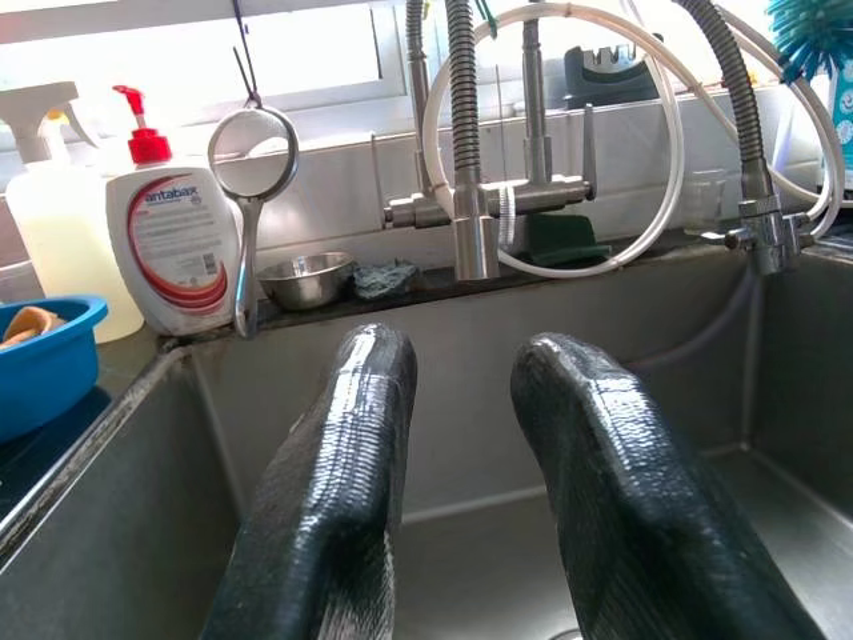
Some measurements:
(1) Estimate, in the real 3D scene, the distance from the bottle @ (169, 219) to the smaller steel bowl @ (303, 283). Measure in cm.
Solution: The bottle @ (169, 219) and the smaller steel bowl @ (303, 283) are 11.1 cm apart.
(2) Does the smaller steel bowl stretch wider than 10 cm? True or false?
Solution: false
(3) Looking at this photo, what's the depth of the bottle @ (169, 219), in cm?
Solution: Measured from the camera, the bottle @ (169, 219) is 40.5 cm away.
